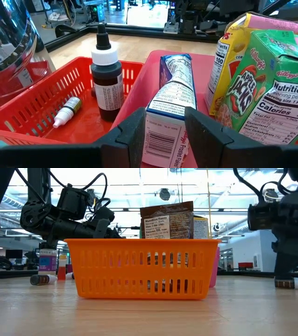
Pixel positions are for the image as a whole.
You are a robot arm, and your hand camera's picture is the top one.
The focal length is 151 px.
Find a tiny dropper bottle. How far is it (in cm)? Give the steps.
Position in the image: (65, 111)
Endpoints: (54, 127), (79, 98)
Size in the image = sqrt((79 - 54)^2 + (127 - 98)^2) = 38 px
True size ≈ 4.7 cm
Depth = focal length * true size / size in the image = 151 * 4.7 / 38 = 18.7 cm
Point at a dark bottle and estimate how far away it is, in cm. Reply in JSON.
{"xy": [107, 80], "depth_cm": 16.0}
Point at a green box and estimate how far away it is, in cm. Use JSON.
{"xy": [265, 88], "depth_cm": 10.4}
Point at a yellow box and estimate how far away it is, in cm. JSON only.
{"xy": [227, 61], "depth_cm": 17.2}
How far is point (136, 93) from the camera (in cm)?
16.9
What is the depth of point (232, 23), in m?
0.164
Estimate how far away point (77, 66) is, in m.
0.232
